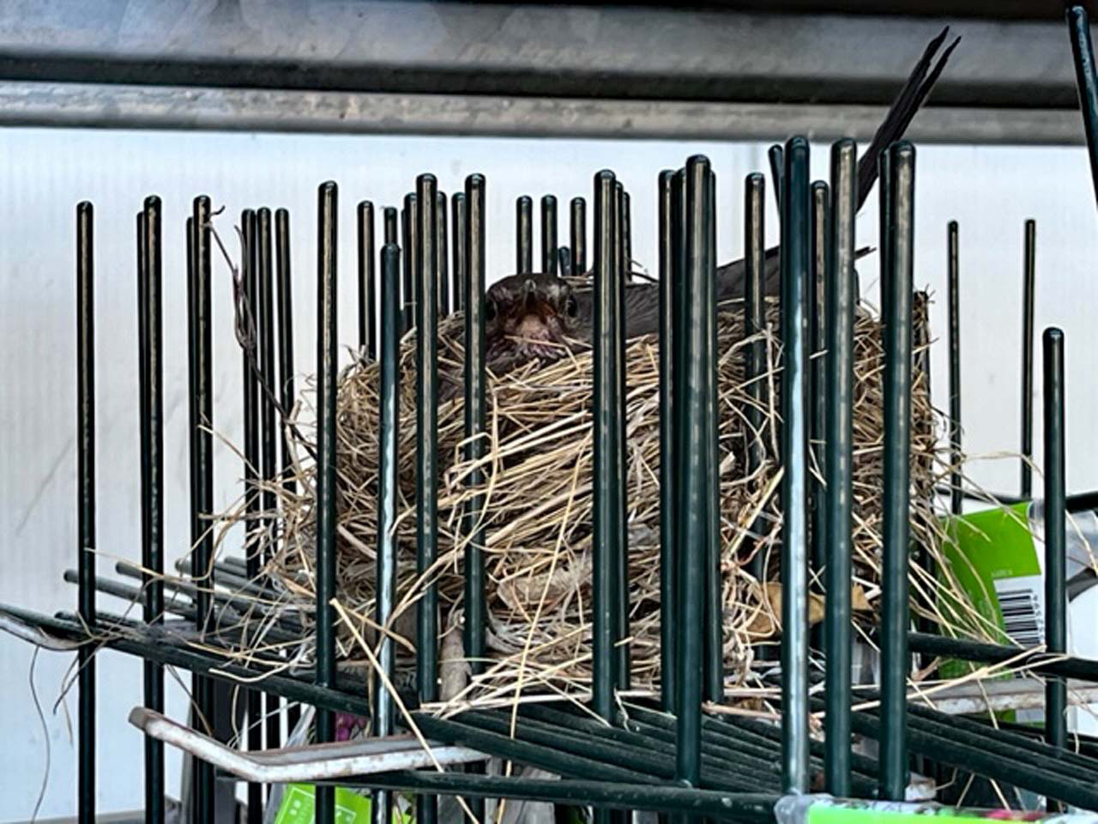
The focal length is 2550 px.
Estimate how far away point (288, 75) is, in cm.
101.2
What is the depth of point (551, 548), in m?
0.634
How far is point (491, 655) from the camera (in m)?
0.620
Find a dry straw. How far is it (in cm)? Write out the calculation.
Position in the image: (564, 515)
Endpoints: (250, 548), (942, 471)
Apparent size = sqrt((942 - 250)^2 + (548 - 471)^2) = 696 px
True size: about 17.8 cm
Distance from the camera = focal length * true size / apparent size = 2550 * 17.8 / 696 = 65.2 cm
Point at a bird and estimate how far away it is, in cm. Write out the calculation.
Position in the image: (570, 306)
Endpoints: (487, 360), (959, 39)
Apparent size = sqrt((959 - 487)^2 + (360 - 39)^2) = 571 px
True size: about 17.3 cm
Distance from the camera = focal length * true size / apparent size = 2550 * 17.3 / 571 = 77.3 cm
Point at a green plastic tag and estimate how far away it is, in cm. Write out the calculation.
Position in the image: (994, 577)
Endpoints: (994, 509), (1007, 675)
Apparent size = sqrt((1007 - 994)^2 + (675 - 509)^2) = 167 px
True size: about 4.5 cm
Distance from the camera = focal length * true size / apparent size = 2550 * 4.5 / 167 = 68.7 cm
